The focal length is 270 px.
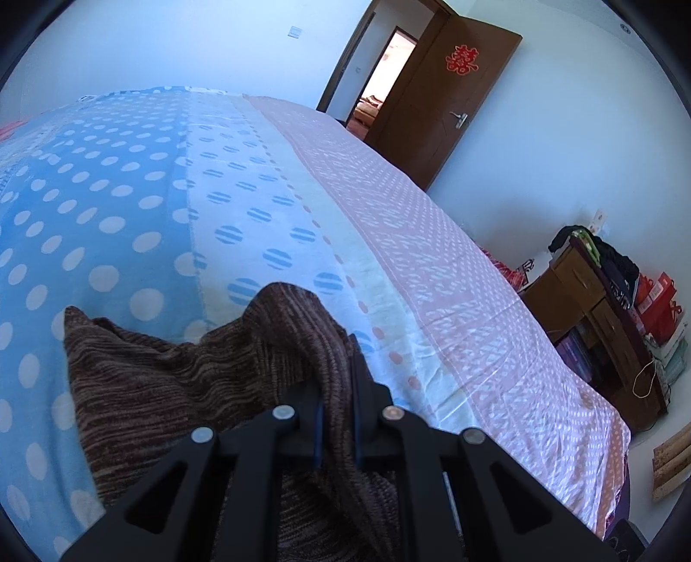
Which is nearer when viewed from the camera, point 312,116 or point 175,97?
point 175,97

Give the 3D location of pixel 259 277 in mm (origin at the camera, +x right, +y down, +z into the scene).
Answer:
(-73, -16, 239)

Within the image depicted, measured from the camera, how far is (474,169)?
174.4cm

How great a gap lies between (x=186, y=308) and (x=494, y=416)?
1.099ft

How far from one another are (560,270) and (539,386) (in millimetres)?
1059

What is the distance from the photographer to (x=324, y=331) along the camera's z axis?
12.6cm

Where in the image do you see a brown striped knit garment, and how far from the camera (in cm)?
(173, 381), 13.2 cm

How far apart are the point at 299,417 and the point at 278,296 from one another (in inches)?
2.80

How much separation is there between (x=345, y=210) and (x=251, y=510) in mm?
401

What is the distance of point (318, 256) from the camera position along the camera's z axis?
297 mm

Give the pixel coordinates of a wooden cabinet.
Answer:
(605, 311)

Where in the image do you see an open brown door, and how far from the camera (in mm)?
(441, 100), 1689 mm

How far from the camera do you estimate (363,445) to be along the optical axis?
0.068 m

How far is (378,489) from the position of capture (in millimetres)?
83

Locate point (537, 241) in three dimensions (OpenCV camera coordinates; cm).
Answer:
(146.9, -38.8, 150.2)

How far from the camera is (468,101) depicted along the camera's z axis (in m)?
1.511

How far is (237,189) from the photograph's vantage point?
318mm

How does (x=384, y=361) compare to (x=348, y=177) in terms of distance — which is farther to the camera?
(x=348, y=177)

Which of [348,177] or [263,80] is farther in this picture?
[263,80]

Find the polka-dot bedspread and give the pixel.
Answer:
[108,216]

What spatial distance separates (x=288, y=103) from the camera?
34.14 inches
